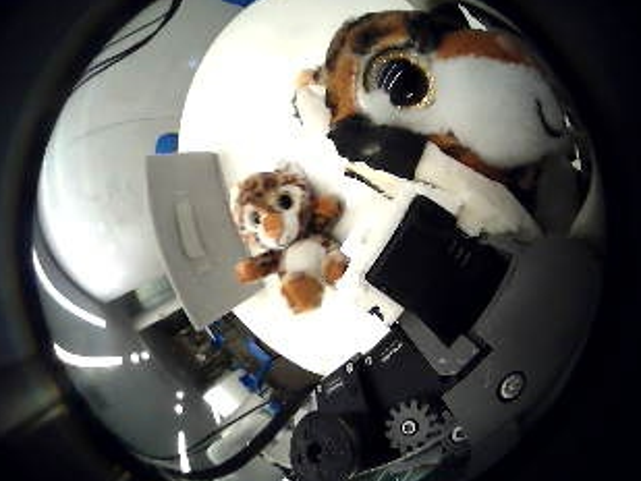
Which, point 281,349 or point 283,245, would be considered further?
point 281,349

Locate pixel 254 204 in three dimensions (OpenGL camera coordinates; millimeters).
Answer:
(-64, 35, -142)

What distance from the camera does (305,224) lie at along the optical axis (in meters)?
0.160

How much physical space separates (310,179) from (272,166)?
0.228ft

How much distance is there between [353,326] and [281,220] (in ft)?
0.644

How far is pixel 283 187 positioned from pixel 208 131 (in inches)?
13.85

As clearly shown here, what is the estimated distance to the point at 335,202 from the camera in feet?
0.523

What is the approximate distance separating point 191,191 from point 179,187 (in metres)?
0.026

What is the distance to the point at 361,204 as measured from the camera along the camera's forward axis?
15.9 centimetres

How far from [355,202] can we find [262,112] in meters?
0.198

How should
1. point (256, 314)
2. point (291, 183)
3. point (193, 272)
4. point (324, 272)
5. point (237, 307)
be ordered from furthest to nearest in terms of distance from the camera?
point (237, 307) → point (256, 314) → point (193, 272) → point (291, 183) → point (324, 272)

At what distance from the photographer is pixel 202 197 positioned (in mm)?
246

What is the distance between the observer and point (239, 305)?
0.463m

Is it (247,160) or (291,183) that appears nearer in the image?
(291,183)

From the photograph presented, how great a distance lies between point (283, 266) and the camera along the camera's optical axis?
0.161m

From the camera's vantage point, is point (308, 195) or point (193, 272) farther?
point (193, 272)

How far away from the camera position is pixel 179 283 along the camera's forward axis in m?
0.189

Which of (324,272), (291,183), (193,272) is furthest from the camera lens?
(193,272)

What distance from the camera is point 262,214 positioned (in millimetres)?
143

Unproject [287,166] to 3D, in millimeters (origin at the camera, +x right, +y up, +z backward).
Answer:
(-39, 87, -170)

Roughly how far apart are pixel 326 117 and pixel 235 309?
63.0 centimetres

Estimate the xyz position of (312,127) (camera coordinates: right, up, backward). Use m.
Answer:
(-0.009, 0.132, -0.156)

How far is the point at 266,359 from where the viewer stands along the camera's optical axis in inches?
62.95
